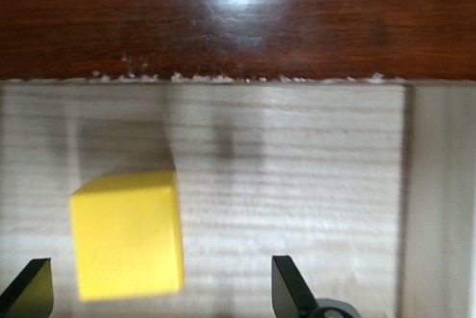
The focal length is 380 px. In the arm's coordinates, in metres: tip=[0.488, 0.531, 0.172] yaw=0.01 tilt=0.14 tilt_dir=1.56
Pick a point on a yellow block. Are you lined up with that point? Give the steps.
Yellow block: at (126, 234)
Going straight down, the gripper lands at: (162, 263)
Offset right in the image ≈ -0.014 m
Offset up in the image ≈ 0.014 m
Image right, in the arm's axes = (cos(yaw), sin(yaw)) = (cos(0.01), sin(0.01)) = (1.000, 0.010)
Image up, in the arm's axes = (-sin(yaw), cos(yaw)) = (-0.010, 1.000)
Move = offset right × image right + offset up × image up = -0.014 × (1.000, 0.010) + 0.014 × (-0.010, 1.000) = (-0.014, 0.014) m
Goal = tip + move = (0.488, 0.531) + (-0.014, 0.014) = (0.474, 0.545) m
Distance to move = √((-0.014)² + 0.014²) = 0.01980 m
Lined up (within 0.02 m)? 0.01980 < 0.02, so yes
